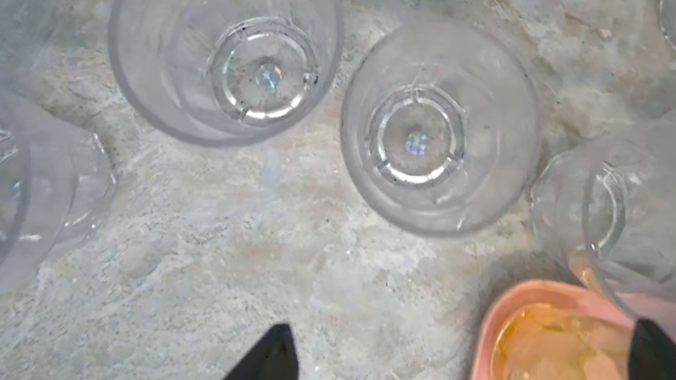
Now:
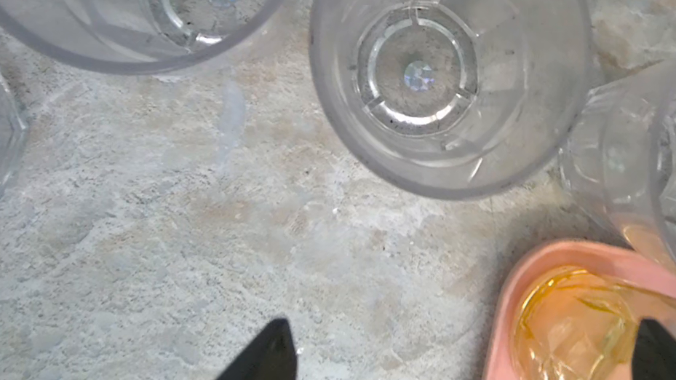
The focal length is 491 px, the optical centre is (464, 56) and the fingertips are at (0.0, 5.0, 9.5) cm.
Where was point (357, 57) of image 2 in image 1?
[370, 128]
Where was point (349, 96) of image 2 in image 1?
[363, 159]
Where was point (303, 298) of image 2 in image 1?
[321, 324]
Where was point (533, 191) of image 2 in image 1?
[510, 238]
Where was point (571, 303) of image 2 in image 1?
[540, 332]
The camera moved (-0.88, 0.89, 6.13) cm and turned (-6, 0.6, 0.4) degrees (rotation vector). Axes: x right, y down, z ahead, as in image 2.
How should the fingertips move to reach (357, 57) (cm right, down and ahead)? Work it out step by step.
In image 1: (370, 128)
Lens distortion: small, but non-square pixels can throw off triangulation
Depth by eye ≈ 21.9 cm
Right of the camera = (x − centre x) × depth ÷ focal length = (357 − 464) × 21.9 ÷ 491 = -4.8 cm
Down from the camera = (y − centre y) × depth ÷ focal length = (57 − 56) × 21.9 ÷ 491 = 0.0 cm
From the fingertips = (right, down, depth) − fingertips = (-4.8, 0.0, 21.9) − (0.0, 5.0, 9.5) = (-4.8, -5.0, 12.4) cm
Between the fingers? no
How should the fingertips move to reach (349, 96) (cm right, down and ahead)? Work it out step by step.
In image 1: (363, 159)
Lens distortion: small, but non-square pixels can throw off triangulation
Depth by eye ≈ 14.3 cm
Right of the camera = (x − centre x) × depth ÷ focal length = (349 − 464) × 14.3 ÷ 491 = -3.3 cm
Down from the camera = (y − centre y) × depth ÷ focal length = (96 − 56) × 14.3 ÷ 491 = 1.2 cm
From the fingertips = (right, down, depth) − fingertips = (-3.3, 1.2, 14.3) − (0.0, 5.0, 9.5) = (-3.3, -3.8, 4.8) cm
Between the fingers? no
